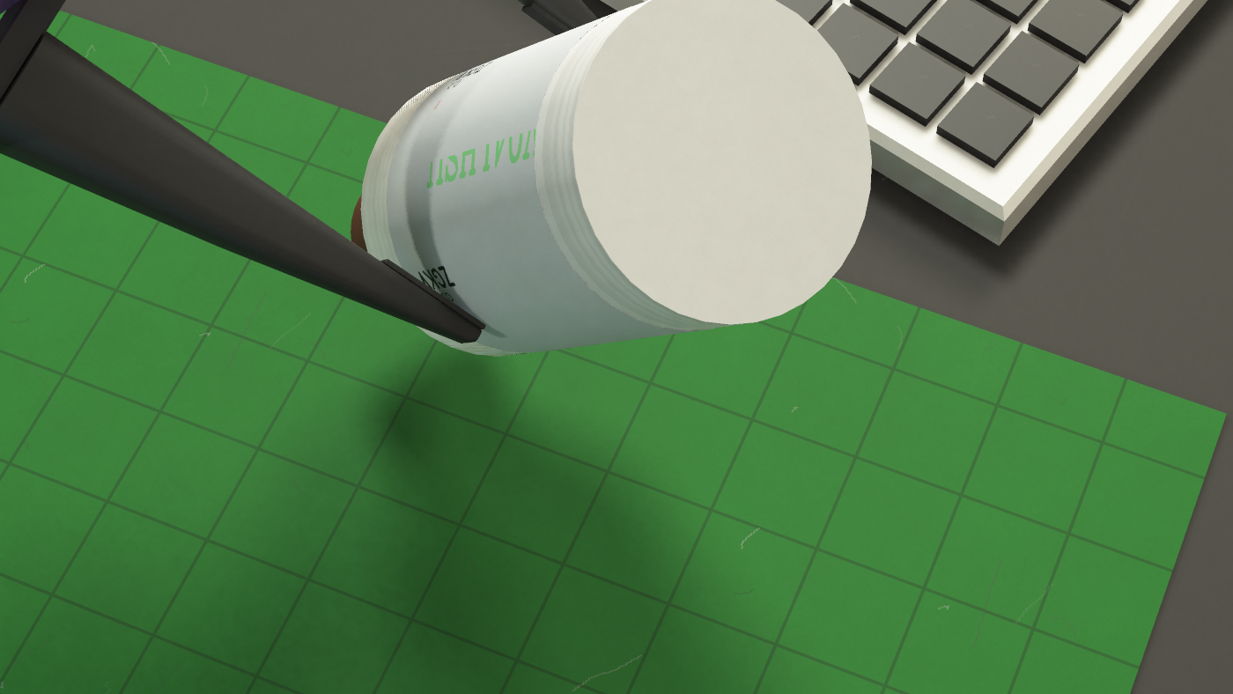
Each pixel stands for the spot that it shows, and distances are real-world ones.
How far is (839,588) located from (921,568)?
18mm

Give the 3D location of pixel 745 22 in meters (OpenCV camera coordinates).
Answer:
(0.022, -0.056, 0.444)

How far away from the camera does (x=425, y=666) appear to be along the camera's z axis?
0.544 meters

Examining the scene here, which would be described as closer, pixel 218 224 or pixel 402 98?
pixel 218 224

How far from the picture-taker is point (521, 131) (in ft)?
1.467

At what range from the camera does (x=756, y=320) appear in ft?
1.449

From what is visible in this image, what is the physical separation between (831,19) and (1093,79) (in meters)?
0.063

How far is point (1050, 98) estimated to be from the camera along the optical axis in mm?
600

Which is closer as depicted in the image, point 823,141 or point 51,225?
point 823,141

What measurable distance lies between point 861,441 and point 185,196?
6.94 inches

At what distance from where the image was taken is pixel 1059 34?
60.9 cm

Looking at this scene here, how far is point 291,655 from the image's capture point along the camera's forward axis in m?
0.545

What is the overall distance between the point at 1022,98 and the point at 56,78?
24.3 cm

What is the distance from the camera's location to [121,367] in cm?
58.2

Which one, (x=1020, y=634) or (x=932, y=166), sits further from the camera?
(x=932, y=166)

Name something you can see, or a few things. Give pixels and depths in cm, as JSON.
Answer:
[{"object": "bottle", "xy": [627, 178], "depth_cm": 43.2}]

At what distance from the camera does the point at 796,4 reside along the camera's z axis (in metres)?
0.614

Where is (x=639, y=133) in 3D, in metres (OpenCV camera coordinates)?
(0.004, -0.036, 0.434)
